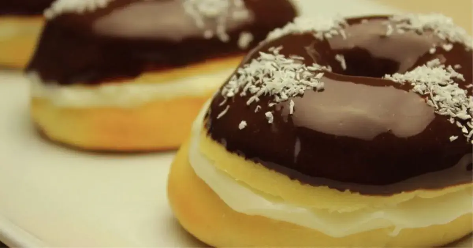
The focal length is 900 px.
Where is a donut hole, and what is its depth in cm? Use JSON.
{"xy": [364, 64], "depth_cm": 25.2}
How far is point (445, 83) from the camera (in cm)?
22.7
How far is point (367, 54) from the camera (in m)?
0.251
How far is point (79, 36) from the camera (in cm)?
29.1
